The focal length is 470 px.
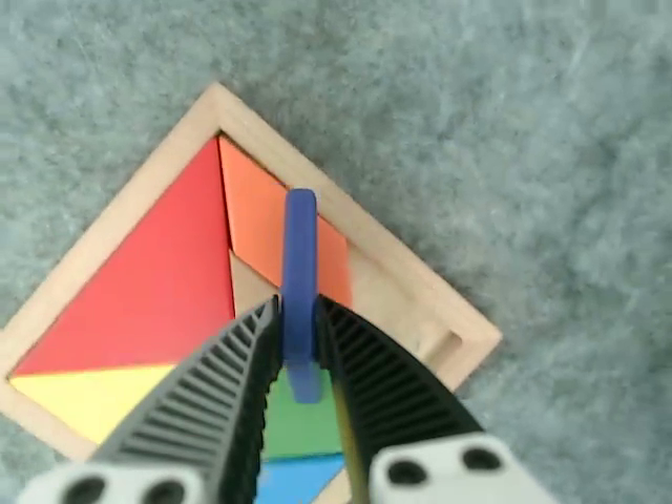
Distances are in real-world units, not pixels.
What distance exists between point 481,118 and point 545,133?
2.1 centimetres

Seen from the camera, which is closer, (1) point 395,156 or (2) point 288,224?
(2) point 288,224

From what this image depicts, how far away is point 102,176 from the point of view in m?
0.148

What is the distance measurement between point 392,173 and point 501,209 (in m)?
0.038

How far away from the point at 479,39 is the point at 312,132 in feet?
0.193

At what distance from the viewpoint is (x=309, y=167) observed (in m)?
0.141

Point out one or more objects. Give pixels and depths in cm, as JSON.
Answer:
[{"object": "square wooden tray", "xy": [455, 316], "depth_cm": 15.0}, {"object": "red triangle", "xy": [147, 285], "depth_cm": 14.3}]

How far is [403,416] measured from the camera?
0.088 metres

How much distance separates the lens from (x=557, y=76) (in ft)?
0.489

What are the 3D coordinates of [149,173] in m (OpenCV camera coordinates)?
(-0.054, -0.024, 0.139)

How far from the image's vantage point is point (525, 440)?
16.6 centimetres

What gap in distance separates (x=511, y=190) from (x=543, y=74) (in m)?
0.037

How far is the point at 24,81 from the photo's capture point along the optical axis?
0.143m

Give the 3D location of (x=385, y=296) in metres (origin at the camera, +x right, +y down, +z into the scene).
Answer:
(0.017, 0.014, 0.154)

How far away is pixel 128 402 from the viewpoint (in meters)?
0.150

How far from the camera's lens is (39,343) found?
0.476 feet
